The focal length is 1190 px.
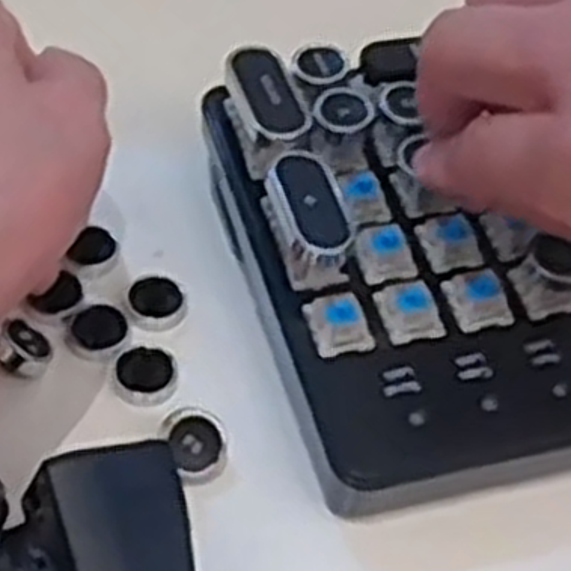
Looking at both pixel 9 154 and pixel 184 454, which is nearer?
pixel 9 154

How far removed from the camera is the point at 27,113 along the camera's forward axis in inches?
9.83

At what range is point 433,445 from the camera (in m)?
0.289

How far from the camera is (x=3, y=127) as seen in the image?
0.799 feet

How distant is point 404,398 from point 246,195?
75mm

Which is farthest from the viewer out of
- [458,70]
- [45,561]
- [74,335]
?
[74,335]

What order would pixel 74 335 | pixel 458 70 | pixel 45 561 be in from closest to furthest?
pixel 45 561 → pixel 458 70 → pixel 74 335

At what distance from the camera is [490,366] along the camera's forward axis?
0.303 meters

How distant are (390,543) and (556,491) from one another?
0.045 m

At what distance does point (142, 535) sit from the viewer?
0.238 m

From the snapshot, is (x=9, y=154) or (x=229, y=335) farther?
(x=229, y=335)

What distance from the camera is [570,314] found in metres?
0.314

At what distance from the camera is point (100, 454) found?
0.791ft

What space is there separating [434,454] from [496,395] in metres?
0.023

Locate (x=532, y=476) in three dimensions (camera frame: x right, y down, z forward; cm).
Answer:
(6.1, 4.7, 30.9)

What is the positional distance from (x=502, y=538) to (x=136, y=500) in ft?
0.325

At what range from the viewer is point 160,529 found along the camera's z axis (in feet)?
0.793

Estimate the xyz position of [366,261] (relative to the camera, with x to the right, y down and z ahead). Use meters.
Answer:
(0.021, -0.007, 0.317)

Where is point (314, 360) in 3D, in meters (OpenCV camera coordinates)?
(0.007, 0.018, 0.298)

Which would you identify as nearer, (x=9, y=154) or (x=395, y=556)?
(x=9, y=154)

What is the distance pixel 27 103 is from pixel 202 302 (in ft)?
0.317

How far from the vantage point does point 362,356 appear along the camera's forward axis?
300 mm
